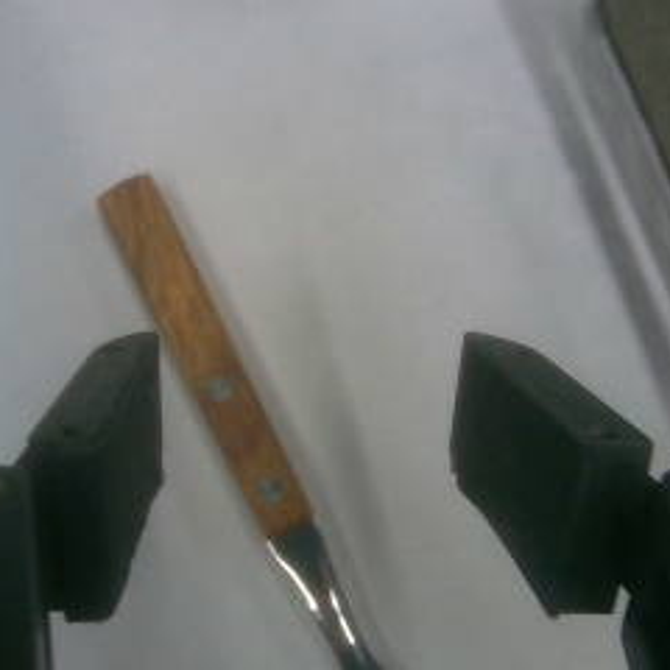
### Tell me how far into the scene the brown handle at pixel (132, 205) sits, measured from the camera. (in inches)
Around 6.2in.

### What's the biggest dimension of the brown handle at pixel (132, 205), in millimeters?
Around 98mm.

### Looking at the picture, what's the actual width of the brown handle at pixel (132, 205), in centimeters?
Around 1.3cm.

